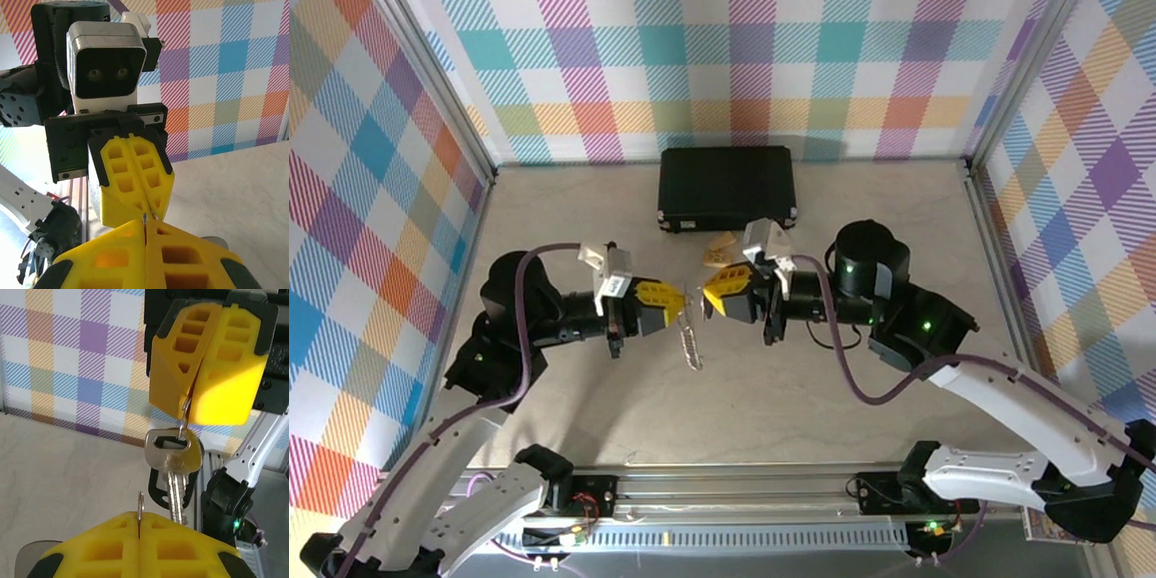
Query: What distance is the keys at (173, 461) from the camera at?
Result: It's about 4.1 inches away.
Query: camera to pixel (182, 327) distance pls
Result: Pixel (182, 327) sits about 4.6 inches away.
Query: How far back from the lens is pixel (169, 327)?
Result: It's roughly 4.6 inches from the lens.
Query: how far away is pixel (222, 360) from the camera in this shot
Result: It's roughly 3.9 inches from the lens.
Query: Does the camera see pixel (44, 344) from a shorter distance than pixel (279, 565)? True or false?
Result: False
Query: Tell me the distance between the camera and pixel (224, 298).
Result: Looks like 5.5 inches.
Query: What's the depth to pixel (82, 415)?
Result: Depth: 34.7 inches.
